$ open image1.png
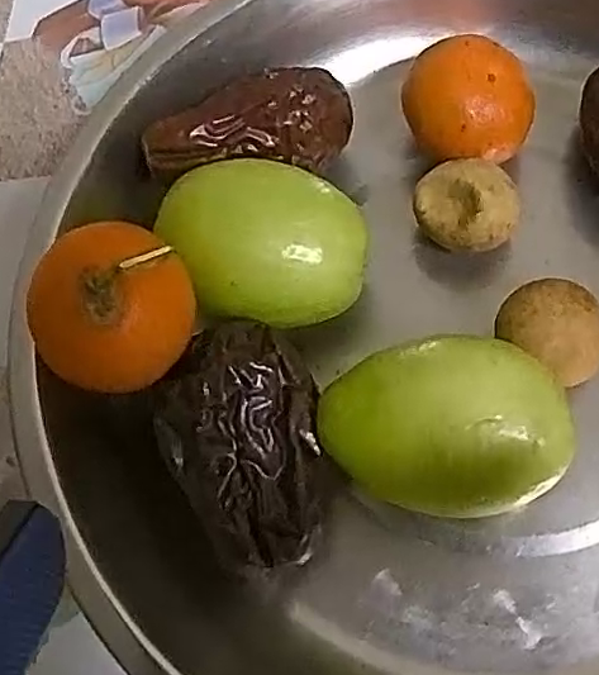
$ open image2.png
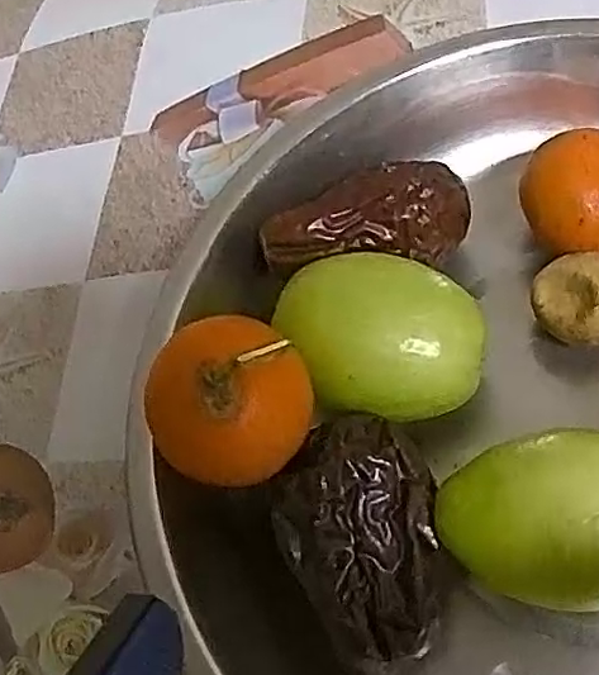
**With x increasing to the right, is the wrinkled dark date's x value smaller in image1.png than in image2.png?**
yes

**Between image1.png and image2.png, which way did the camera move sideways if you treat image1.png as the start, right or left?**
left

